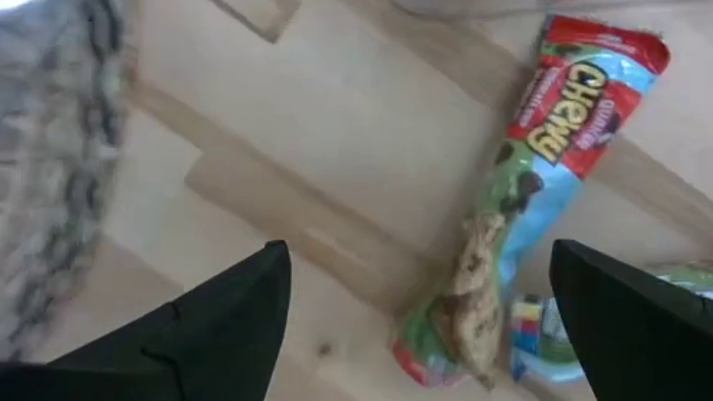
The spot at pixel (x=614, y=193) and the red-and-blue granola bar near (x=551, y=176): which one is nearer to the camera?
Pretty sure it's the red-and-blue granola bar near (x=551, y=176).
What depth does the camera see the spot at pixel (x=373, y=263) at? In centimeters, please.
The depth is 16.5 centimeters.
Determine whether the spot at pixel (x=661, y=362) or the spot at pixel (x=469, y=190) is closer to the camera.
The spot at pixel (x=661, y=362) is nearer the lens.
